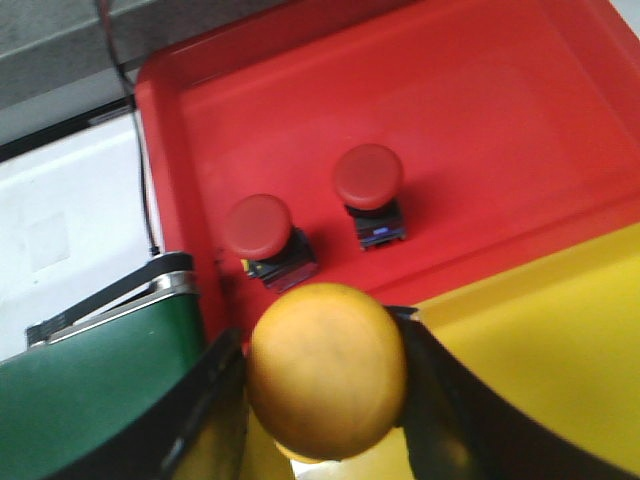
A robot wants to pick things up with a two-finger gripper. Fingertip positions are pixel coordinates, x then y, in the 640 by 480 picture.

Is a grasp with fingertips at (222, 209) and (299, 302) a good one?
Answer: Yes

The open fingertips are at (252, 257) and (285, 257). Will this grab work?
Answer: No

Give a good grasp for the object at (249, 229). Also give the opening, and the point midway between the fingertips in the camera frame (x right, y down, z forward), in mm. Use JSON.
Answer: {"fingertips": [[229, 275], [311, 211]], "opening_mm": 62, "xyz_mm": [-27, 9, 293]}

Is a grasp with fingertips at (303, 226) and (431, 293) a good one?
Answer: No

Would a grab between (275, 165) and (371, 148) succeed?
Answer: No

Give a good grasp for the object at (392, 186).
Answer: [[321, 209], [423, 187]]

